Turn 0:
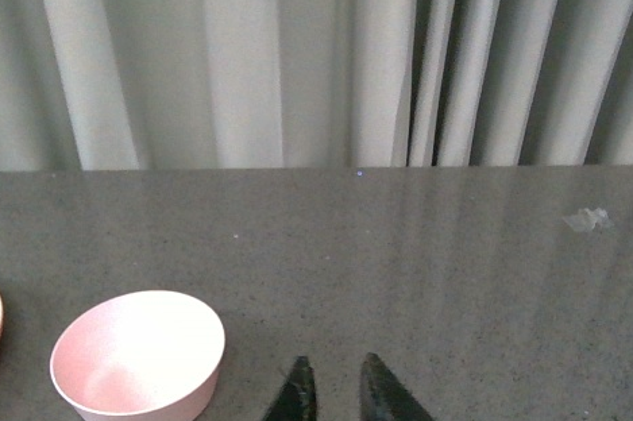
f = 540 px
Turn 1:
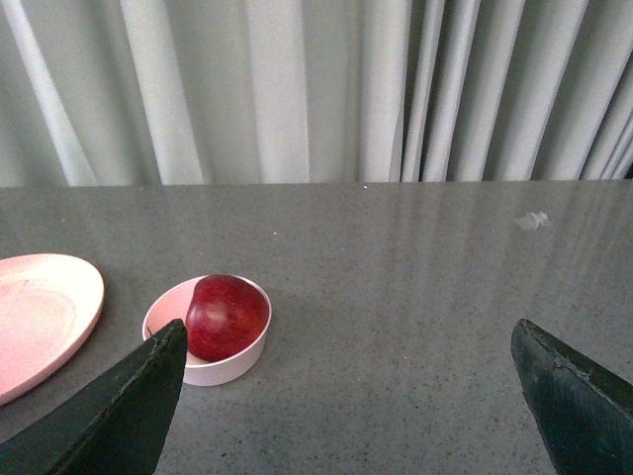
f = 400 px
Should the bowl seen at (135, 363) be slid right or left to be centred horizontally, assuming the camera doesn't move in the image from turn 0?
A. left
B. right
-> B
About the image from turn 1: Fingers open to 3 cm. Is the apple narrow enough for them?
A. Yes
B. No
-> B
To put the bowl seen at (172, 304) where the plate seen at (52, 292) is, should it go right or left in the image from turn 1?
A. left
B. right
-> A
